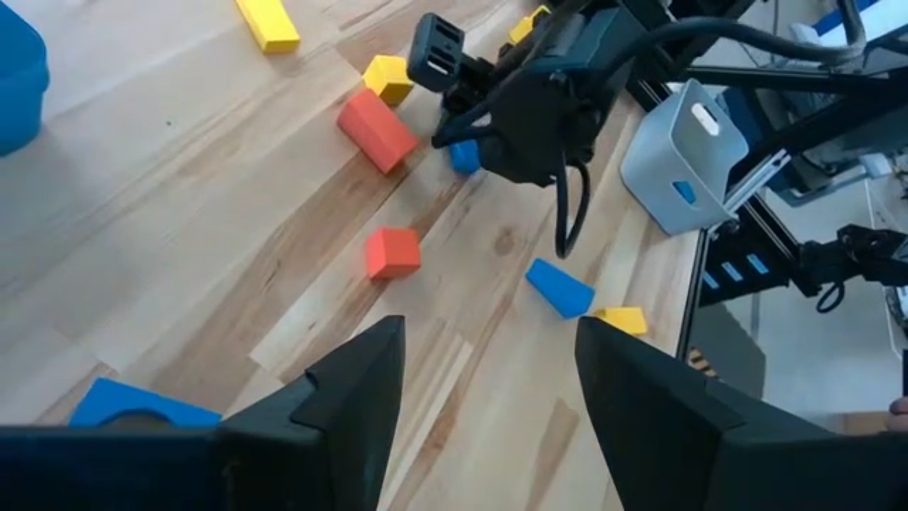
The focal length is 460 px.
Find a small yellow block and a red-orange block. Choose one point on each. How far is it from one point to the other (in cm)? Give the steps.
Small yellow block: pixel (626, 314), depth ≈ 48.3 cm
Red-orange block: pixel (371, 122), depth ≈ 36.6 cm
Difference in the image plane ≈ 29.8 cm
Depth difference = 48.3 − 36.6 = 11.7 cm
Straight-line distance = √(difference in the image plane² + depth difference²) = √(29.8² + 11.7²) = 32.0 cm
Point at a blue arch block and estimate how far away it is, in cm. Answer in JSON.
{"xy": [111, 399], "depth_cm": 22.1}
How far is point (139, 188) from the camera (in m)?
0.28
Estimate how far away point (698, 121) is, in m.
0.68
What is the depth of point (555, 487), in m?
0.38
